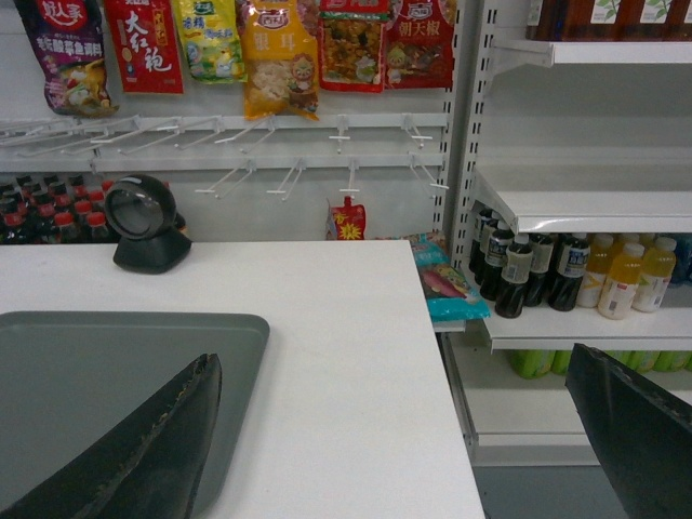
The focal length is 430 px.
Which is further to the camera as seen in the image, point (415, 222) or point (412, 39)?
point (415, 222)

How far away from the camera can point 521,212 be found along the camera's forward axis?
0.830 m

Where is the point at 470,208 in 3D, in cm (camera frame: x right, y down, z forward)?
(30.3, -15.5, 112.2)

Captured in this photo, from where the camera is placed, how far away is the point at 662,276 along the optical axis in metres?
0.966

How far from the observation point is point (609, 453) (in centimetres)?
8.7

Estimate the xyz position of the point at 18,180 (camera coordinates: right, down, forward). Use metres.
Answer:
(-0.803, -0.211, 1.033)

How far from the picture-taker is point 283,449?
36.6cm

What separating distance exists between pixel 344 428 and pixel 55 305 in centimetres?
42.1

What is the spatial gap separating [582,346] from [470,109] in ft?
3.366

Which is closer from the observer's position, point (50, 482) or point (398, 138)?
point (50, 482)

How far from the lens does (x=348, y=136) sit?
1031 millimetres

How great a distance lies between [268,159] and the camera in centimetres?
105.3

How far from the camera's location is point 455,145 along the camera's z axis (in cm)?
107.0

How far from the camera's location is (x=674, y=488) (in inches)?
2.87

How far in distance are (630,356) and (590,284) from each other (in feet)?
0.992

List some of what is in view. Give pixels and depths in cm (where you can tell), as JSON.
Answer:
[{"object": "tray", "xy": [88, 377]}, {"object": "white shelf", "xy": [588, 200]}, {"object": "checkout", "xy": [347, 324], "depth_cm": 51.5}]

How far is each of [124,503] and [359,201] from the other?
1076 millimetres
